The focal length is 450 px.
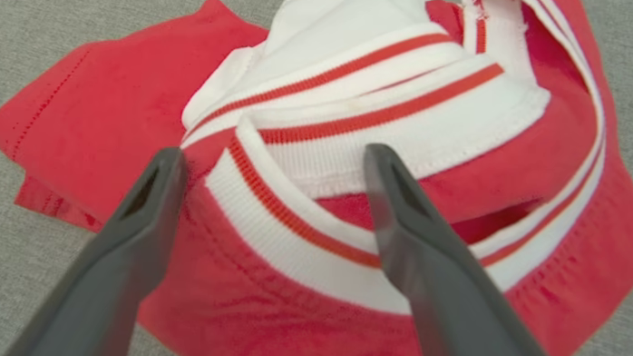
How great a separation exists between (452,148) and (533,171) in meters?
0.022

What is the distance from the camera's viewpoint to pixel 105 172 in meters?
0.163

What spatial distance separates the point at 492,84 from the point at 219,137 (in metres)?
0.071

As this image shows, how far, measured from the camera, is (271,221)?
4.04 inches

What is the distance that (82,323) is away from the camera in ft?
0.212

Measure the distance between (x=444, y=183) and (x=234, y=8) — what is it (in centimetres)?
17.7

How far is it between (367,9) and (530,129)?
54mm

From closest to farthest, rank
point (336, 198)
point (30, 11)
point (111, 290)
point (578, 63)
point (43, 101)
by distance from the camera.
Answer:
point (111, 290) < point (336, 198) < point (578, 63) < point (43, 101) < point (30, 11)

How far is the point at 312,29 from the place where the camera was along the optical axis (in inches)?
5.08

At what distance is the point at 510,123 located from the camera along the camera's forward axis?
0.118 meters

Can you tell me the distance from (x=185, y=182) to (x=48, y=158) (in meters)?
0.097

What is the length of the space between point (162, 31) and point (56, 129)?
6.2 cm

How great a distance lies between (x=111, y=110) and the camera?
0.553 feet

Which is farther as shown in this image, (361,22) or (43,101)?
(43,101)

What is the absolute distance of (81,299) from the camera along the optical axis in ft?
0.219

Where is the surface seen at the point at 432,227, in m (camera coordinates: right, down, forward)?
(0.020, 0.009, 0.085)

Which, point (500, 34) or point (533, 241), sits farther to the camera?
point (500, 34)

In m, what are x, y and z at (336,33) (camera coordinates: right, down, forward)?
(0.006, -0.041, 0.124)

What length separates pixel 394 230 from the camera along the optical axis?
0.087m

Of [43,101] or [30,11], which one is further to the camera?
[30,11]

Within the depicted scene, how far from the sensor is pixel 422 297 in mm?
80

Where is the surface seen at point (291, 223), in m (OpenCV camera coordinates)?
(-0.006, 0.010, 0.103)

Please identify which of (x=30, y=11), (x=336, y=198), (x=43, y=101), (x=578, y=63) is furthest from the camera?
(x=30, y=11)
